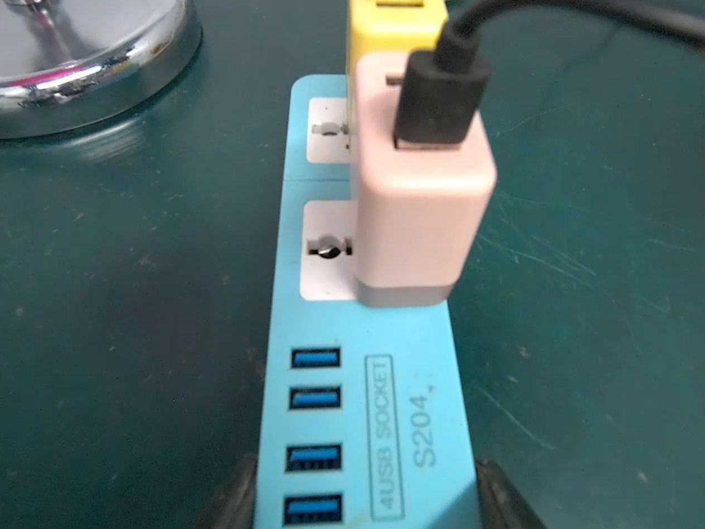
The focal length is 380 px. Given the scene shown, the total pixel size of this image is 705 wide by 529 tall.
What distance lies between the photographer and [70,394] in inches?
4.63

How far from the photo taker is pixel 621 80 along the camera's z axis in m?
0.203

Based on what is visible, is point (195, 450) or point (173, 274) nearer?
point (195, 450)

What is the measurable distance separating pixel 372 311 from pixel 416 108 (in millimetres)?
47

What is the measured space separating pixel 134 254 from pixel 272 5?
17.4cm

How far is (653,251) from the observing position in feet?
0.478

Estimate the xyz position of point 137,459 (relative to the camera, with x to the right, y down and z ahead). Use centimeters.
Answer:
(-6.1, 5.2, 10.9)

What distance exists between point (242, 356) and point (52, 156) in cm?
12.8

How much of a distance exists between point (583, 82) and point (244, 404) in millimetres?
225

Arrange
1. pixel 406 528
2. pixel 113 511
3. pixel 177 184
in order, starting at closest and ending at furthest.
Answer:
pixel 406 528 < pixel 113 511 < pixel 177 184

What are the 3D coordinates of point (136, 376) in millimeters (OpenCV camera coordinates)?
(-67, 33, 121)

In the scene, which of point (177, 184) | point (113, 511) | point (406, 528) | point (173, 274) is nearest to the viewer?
point (406, 528)

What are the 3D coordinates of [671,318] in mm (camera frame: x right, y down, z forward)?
(117, 18, 131)

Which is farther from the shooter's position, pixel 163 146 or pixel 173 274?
pixel 163 146

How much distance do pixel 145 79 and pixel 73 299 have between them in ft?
0.360

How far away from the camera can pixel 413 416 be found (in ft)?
0.272

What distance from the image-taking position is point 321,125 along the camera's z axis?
129mm

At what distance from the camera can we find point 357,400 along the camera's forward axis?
84 millimetres

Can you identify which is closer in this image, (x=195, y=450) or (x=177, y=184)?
(x=195, y=450)

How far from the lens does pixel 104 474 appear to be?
0.351 ft

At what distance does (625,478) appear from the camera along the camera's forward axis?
0.344ft

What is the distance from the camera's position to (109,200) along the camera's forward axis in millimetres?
157

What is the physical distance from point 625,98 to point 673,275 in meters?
0.105
